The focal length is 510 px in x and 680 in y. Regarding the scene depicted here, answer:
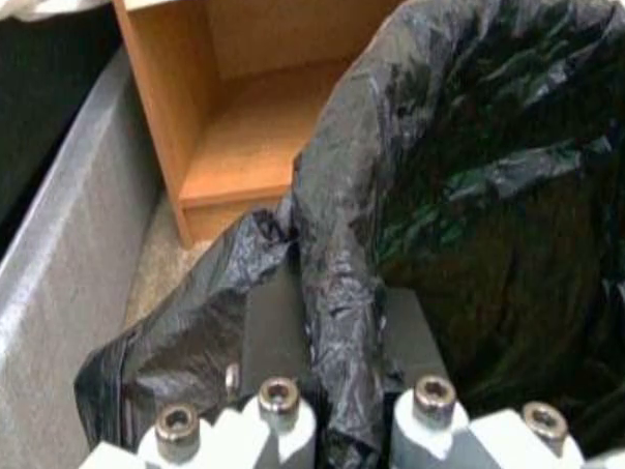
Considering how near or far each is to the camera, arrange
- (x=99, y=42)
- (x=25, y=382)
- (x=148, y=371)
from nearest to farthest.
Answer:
(x=148, y=371), (x=25, y=382), (x=99, y=42)

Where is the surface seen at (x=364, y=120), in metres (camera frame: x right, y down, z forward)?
(0.012, -0.020, 0.121)

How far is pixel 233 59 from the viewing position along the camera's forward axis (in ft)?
3.129

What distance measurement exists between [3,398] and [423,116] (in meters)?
0.426

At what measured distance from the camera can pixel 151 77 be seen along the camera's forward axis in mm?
649

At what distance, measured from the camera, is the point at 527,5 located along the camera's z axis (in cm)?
15.7

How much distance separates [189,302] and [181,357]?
0.012 metres

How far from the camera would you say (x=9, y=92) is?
1.668 ft

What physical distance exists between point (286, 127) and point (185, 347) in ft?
2.271

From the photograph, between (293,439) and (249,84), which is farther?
(249,84)

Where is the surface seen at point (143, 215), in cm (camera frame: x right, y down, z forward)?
(-25.8, -2.1, 75.3)

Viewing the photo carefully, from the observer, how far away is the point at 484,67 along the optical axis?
0.158m

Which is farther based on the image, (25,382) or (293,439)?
(25,382)

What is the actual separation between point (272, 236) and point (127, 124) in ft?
2.102

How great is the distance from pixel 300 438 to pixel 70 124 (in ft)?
2.077

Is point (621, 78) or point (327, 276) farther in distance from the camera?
point (621, 78)

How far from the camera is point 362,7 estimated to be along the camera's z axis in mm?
905

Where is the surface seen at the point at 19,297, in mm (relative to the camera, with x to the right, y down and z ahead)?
(-277, 44, 452)

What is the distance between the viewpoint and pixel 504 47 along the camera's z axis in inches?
6.22

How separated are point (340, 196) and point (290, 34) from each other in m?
0.861

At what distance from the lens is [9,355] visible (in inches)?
16.72

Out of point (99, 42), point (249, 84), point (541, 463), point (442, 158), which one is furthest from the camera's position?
point (249, 84)

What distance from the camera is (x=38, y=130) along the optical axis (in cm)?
55.6
